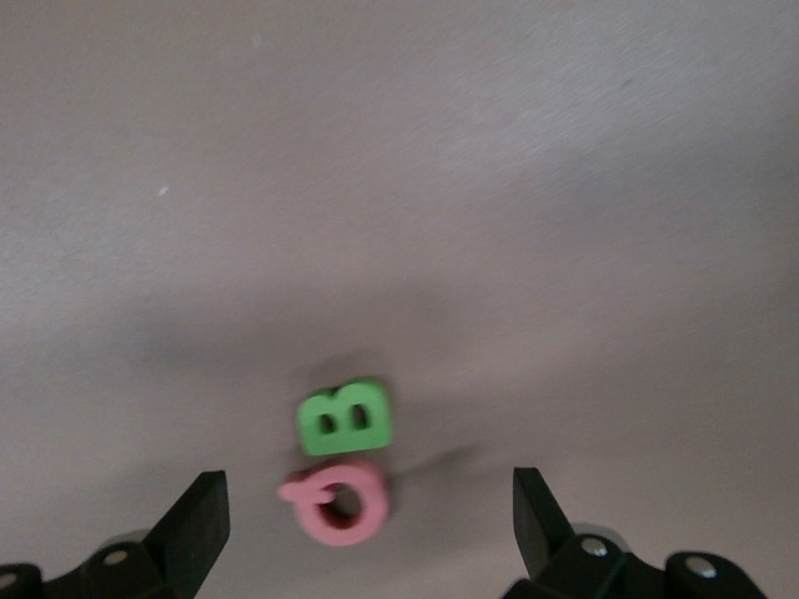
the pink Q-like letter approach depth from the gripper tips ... 0.011 metres
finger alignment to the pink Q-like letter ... left by 0.023 metres, then down by 0.011 metres
